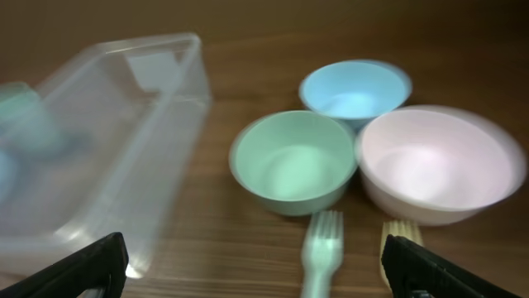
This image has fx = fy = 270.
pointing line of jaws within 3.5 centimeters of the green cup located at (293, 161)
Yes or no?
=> no
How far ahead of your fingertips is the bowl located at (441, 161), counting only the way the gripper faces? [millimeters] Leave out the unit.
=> 173
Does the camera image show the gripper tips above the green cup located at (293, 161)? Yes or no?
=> no
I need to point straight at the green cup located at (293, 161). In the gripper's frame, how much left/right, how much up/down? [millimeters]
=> right: 34, down: 72
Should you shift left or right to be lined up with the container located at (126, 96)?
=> left
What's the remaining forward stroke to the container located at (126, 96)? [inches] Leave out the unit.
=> 14.5
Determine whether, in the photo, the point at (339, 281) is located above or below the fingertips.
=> below
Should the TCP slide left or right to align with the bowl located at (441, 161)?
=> right
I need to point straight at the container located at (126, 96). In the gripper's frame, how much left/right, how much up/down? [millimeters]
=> left: 230, down: 36
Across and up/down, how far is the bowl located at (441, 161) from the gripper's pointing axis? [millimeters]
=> right: 184, down: 56
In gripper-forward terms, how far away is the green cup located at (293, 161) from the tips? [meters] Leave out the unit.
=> 0.206
